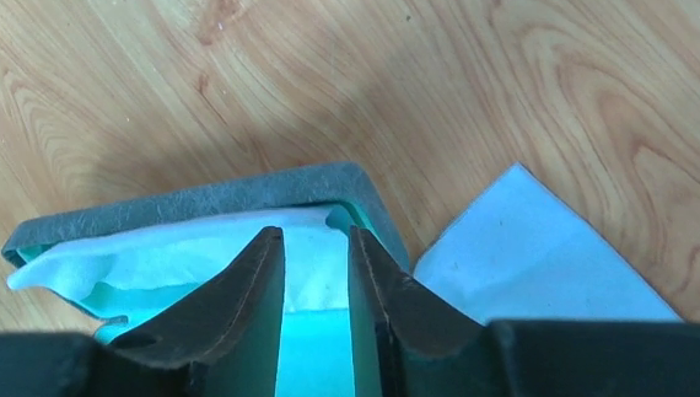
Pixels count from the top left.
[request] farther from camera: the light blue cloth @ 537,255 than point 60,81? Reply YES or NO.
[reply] NO
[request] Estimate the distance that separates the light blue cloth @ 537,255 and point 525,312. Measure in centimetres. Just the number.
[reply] 2.2
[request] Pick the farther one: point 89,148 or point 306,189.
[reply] point 89,148
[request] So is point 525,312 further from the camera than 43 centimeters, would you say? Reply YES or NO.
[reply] NO
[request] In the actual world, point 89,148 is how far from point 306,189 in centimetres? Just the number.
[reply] 15.0
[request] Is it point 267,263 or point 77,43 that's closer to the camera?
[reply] point 267,263
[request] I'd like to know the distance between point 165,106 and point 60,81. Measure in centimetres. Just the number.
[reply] 6.5
